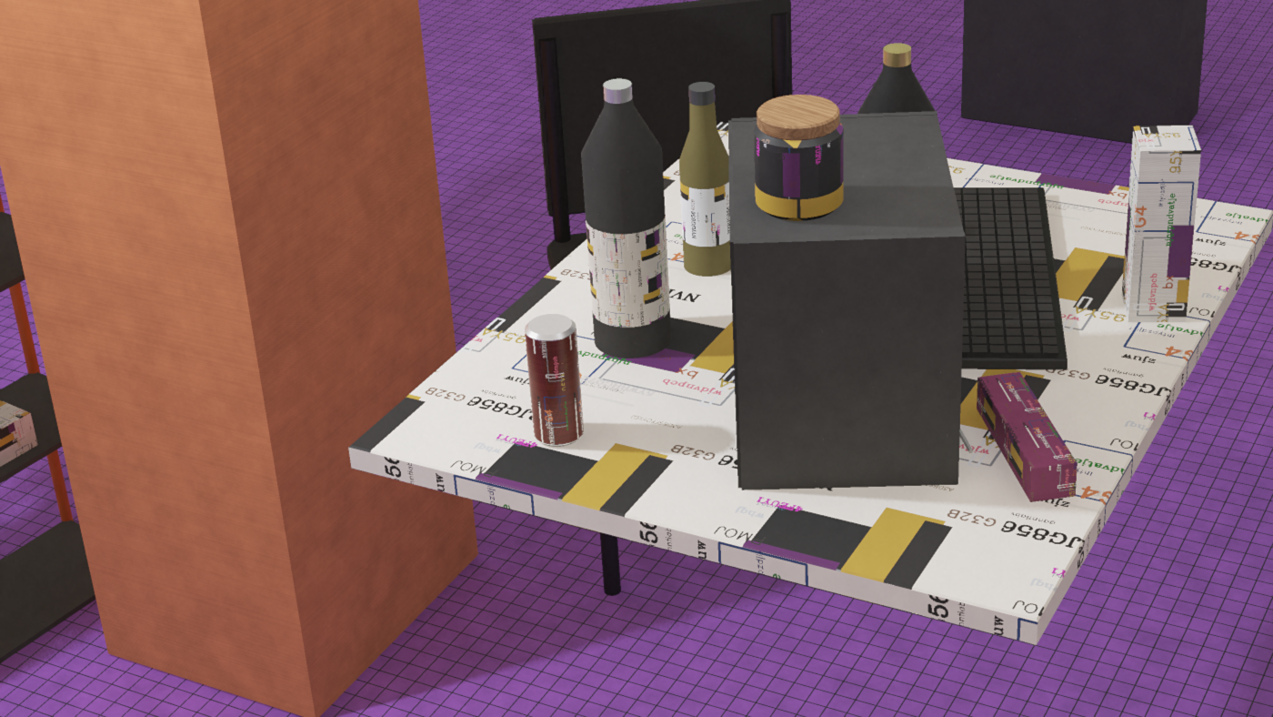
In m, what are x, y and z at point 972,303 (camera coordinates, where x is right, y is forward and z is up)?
(0.382, 2.403, 0.062)

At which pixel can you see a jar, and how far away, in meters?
(798, 157), 1.982 meters

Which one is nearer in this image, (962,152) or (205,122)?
(205,122)

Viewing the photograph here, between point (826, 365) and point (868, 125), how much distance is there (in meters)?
0.302

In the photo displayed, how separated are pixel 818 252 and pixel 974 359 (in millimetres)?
381

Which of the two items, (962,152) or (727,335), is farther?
(962,152)

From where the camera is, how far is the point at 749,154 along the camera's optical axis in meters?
2.160

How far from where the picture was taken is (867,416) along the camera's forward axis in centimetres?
207.6

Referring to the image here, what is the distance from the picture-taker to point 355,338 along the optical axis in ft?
10.198

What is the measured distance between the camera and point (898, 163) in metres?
2.122

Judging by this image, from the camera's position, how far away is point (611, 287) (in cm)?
232.5

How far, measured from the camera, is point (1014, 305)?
7.844ft

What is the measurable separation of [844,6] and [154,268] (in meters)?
3.182

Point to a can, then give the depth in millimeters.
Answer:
(554, 379), 2168 millimeters

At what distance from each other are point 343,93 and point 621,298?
805 mm

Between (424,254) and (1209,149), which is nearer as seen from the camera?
(424,254)

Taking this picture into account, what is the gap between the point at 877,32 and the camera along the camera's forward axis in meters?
5.555

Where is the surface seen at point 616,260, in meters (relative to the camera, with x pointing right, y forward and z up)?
(-0.022, 2.306, 0.107)

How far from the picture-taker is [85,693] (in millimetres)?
3309
